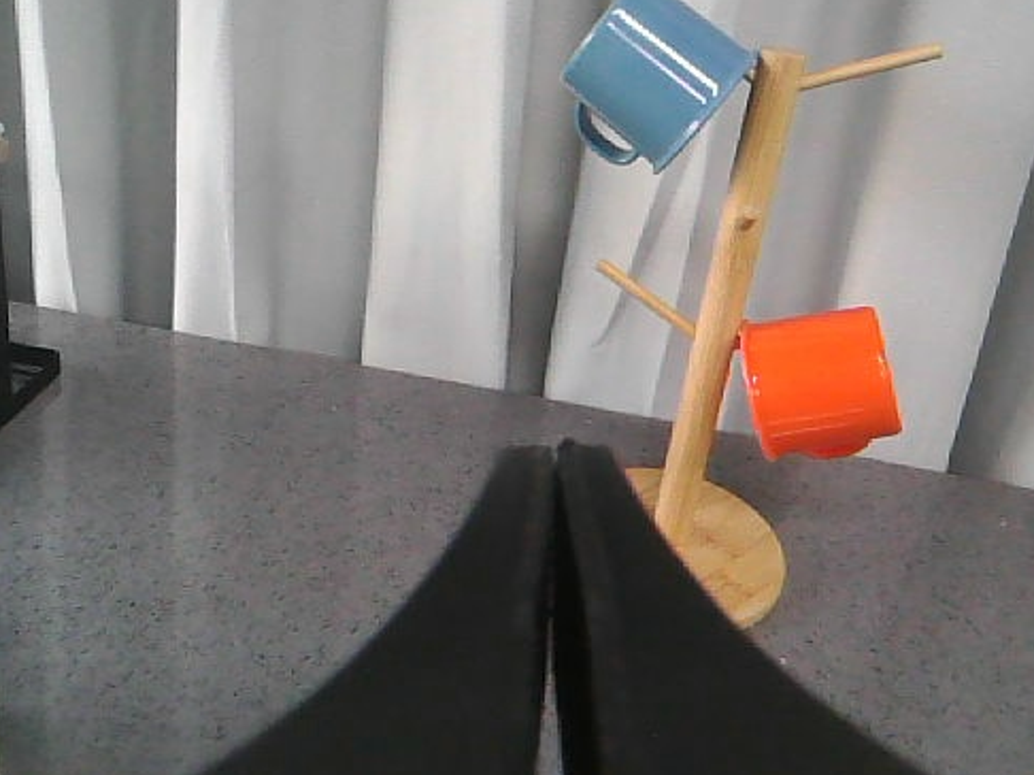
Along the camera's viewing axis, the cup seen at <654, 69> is 19 in out.
